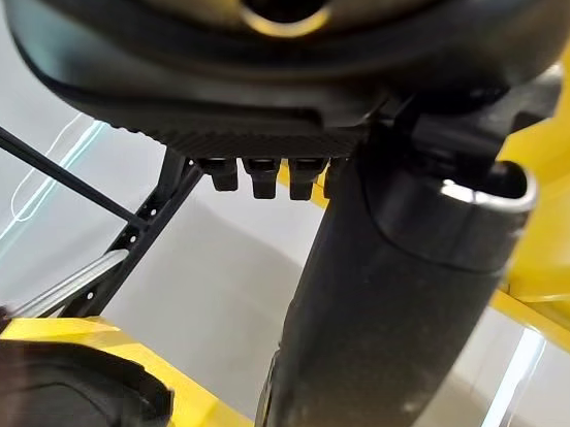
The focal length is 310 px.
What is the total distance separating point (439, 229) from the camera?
62 millimetres

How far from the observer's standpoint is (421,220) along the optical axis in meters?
0.063

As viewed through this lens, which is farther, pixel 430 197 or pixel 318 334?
pixel 318 334

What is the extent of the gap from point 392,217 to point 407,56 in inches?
1.20

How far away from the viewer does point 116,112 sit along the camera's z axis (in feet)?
0.196

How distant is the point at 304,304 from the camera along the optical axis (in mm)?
87

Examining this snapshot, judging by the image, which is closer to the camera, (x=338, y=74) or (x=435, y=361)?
(x=338, y=74)

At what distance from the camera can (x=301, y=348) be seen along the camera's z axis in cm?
8.9

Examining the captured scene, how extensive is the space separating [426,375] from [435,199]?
4.6cm

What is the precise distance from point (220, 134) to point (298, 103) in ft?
0.081

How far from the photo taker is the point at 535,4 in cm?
4.4

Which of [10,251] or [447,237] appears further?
[10,251]

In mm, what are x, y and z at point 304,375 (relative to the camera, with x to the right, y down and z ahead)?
(6, 48, 91)

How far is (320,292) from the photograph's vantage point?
80 millimetres

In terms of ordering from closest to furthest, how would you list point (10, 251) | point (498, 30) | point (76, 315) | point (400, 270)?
point (498, 30), point (400, 270), point (76, 315), point (10, 251)

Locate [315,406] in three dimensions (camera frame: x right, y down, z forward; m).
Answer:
(0.009, 0.058, 0.093)

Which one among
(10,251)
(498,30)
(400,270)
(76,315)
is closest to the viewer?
(498,30)

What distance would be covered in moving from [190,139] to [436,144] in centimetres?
5.6

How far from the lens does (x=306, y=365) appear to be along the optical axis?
0.089 metres

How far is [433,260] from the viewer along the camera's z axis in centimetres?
6.5

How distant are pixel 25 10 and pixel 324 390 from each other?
0.342 ft

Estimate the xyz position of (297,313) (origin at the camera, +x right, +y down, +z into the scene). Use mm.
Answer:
(4, 29, 90)

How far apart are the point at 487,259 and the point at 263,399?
9.6cm
